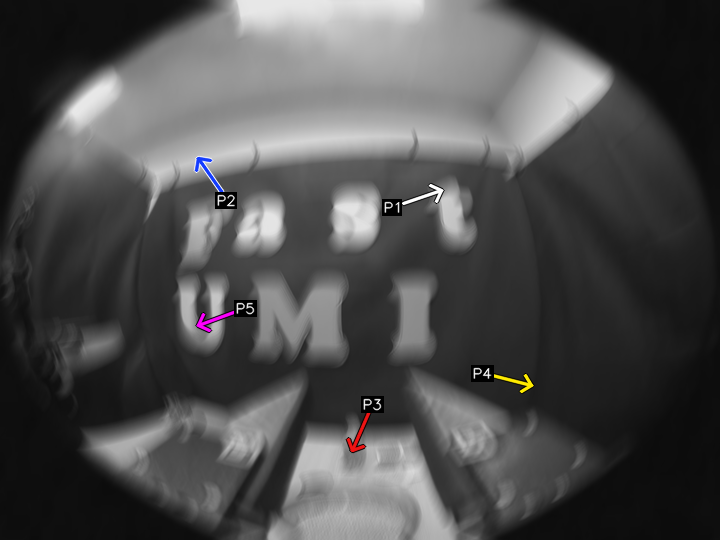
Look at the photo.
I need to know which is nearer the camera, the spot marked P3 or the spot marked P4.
The spot marked P3.
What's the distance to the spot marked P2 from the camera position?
About 52 inches.
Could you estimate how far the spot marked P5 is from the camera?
About 31 inches.
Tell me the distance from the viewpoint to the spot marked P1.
About 36 inches.
